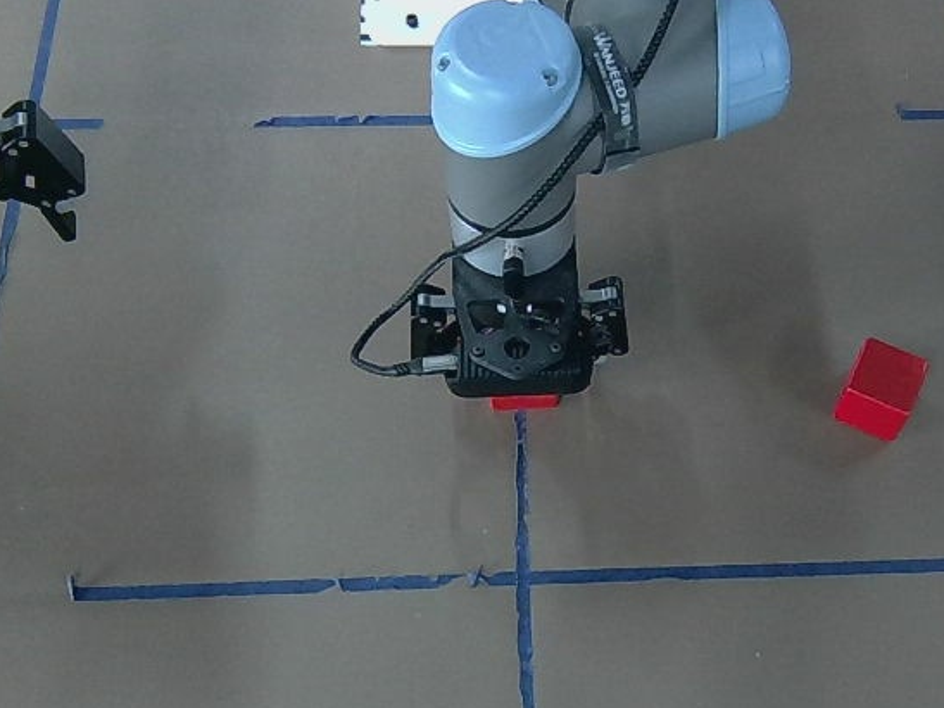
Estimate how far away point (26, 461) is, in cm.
85.1
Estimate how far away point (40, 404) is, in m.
0.877
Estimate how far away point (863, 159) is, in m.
1.002
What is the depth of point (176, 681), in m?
0.799
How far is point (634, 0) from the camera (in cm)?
65.4
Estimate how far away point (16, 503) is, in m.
0.844
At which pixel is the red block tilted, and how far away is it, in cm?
(879, 398), 84.9 cm
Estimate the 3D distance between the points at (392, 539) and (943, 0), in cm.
68.7
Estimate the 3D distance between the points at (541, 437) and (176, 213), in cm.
34.7
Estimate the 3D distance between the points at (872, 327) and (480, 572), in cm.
35.8
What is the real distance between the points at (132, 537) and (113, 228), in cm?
25.8
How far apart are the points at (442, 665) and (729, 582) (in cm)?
20.7
